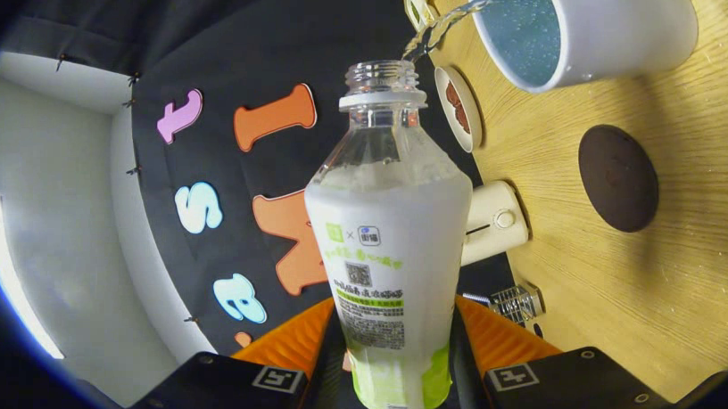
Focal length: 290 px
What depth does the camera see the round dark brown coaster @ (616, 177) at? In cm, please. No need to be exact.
14 cm

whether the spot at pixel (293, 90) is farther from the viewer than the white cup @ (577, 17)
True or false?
true

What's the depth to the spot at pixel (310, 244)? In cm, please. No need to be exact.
81 cm

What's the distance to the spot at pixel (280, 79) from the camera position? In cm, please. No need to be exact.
81 cm

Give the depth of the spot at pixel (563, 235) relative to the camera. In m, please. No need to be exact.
0.27 m

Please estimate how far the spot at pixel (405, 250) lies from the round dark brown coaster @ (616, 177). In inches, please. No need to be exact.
7 in

